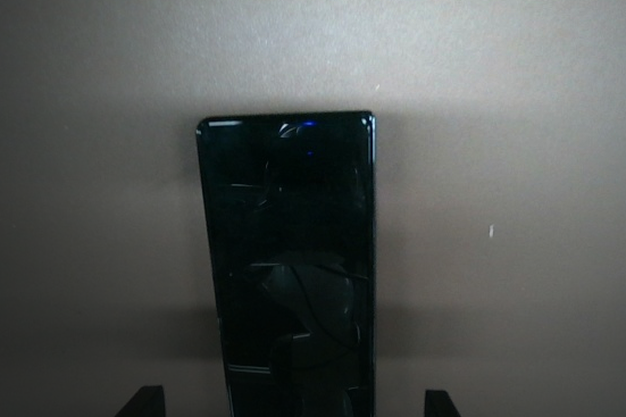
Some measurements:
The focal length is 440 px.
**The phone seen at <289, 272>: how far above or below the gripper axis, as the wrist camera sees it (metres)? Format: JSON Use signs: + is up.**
{"up_m": 0.043}

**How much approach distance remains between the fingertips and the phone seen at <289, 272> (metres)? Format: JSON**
{"result_m": 0.027}

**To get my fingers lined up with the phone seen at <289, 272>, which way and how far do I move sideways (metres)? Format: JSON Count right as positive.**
{"right_m": -0.005}

